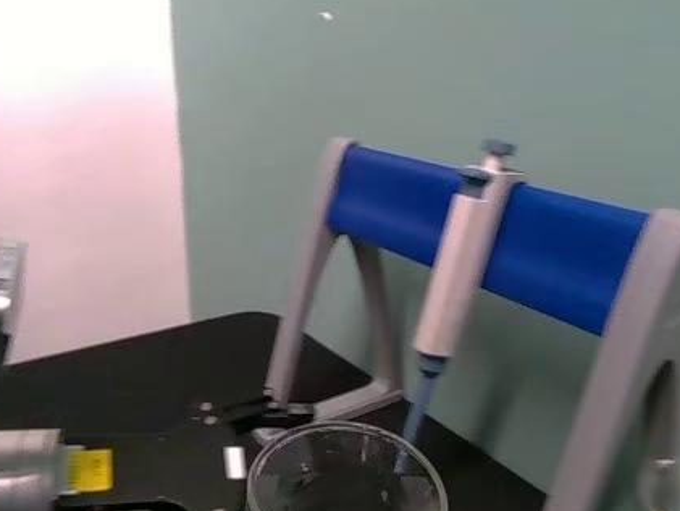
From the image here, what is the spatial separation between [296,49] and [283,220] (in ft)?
0.675

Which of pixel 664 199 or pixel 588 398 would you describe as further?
pixel 664 199

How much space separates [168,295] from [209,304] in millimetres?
91

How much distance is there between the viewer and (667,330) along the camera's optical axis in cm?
33.5

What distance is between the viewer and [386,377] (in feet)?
2.152

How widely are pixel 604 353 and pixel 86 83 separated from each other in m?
0.830

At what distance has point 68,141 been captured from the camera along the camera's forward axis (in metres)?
0.929

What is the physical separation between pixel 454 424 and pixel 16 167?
2.310 feet

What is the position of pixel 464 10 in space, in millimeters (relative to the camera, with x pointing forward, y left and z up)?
(526, -99, 195)

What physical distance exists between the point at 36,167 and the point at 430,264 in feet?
2.297

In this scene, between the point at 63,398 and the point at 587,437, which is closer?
the point at 587,437

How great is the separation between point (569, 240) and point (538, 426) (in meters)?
0.224

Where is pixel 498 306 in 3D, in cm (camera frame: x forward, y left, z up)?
(54.8, -13.4, -4.4)

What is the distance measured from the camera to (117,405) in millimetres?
615

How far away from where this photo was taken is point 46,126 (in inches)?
35.63

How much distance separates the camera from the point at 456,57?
1.776ft

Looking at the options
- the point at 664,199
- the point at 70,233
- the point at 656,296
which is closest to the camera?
the point at 656,296

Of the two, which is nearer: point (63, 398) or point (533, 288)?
point (533, 288)

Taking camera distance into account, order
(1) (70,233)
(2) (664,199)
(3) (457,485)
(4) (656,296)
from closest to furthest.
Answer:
1. (4) (656,296)
2. (2) (664,199)
3. (3) (457,485)
4. (1) (70,233)

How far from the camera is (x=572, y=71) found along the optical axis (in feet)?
1.503

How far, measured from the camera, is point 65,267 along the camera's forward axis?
3.197ft

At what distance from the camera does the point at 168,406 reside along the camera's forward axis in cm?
61.8

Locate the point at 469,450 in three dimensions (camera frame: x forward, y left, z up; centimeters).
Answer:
(58.4, -11.9, -18.1)
